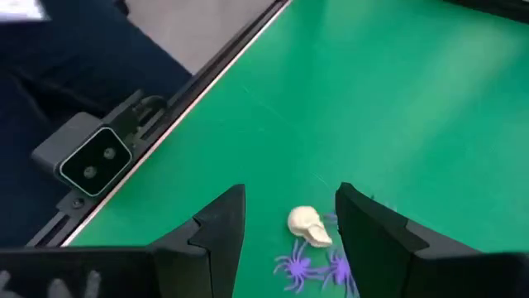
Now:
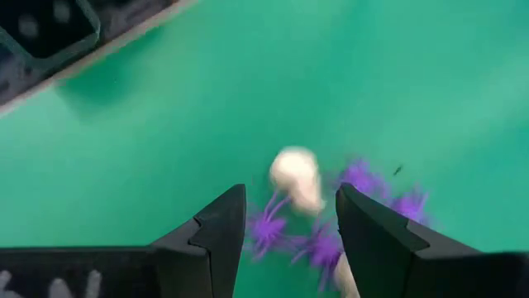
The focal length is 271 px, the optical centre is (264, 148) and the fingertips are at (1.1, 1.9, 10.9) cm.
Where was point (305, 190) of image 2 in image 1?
[316, 235]
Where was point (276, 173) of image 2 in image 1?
[292, 224]
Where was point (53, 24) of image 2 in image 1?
[104, 163]
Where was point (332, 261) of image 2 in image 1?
[350, 278]
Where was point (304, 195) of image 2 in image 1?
[316, 238]
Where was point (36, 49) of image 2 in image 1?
[92, 188]
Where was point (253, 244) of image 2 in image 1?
[292, 282]
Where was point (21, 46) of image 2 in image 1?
[84, 187]
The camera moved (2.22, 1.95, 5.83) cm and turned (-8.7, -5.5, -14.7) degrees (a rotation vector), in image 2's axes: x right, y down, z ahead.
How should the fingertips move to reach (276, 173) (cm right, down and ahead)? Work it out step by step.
Match in image 1: (292, 224)
Lens distortion: small
Without the rotation = (292, 224) rotated by (8.7, 5.5, 14.7) degrees = (302, 190)
Shift in x = 302 - 276 = 26 px
Pixels from centre = 302 - 264 = 38 px
Depth = (focal length × move right - pixels from centre × move ahead) / shift = (271 × 2.22 - 38 × 5.83) / 26 = (601.62 - 221.54) / 26 = 380.08 / 26 = 14.6 cm
Right of the camera = (x - centre x) × depth / focal length = (276 - 264) × 14.6 / 271 = 0.6 cm
Down from the camera = (y - centre y) × depth / focal length = (173 - 148) × 14.6 / 271 = 1.3 cm
Offset = (right, down, depth) - fingertips = (0.6, 1.3, 14.6) - (1.1, 1.9, 10.9) = (-0.5, -0.6, 3.7) cm
Between the fingers? no
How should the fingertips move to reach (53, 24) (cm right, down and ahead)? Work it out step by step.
Match in image 1: (104, 163)
Lens distortion: small
Without the rotation = (104, 163) rotated by (8.7, 5.5, 14.7) degrees = (142, 86)
Shift in x = 142 - 53 = 89 px
Pixels from centre = 142 - 264 = -122 px
Depth = (focal length × move right - pixels from centre × move ahead) / shift = (271 × 2.22 - (-122) × 5.83) / 89 = (601.62 - (-711.26)) / 89 = 1312.88 / 89 = 14.8 cm
Right of the camera ≈ -11.7 cm
Down from the camera ≈ -6.8 cm
Offset = (right, down, depth) - fingertips = (-11.7, -6.8, 14.8) - (1.1, 1.9, 10.9) = (-12.8, -8.7, 3.9) cm
Between the fingers? no
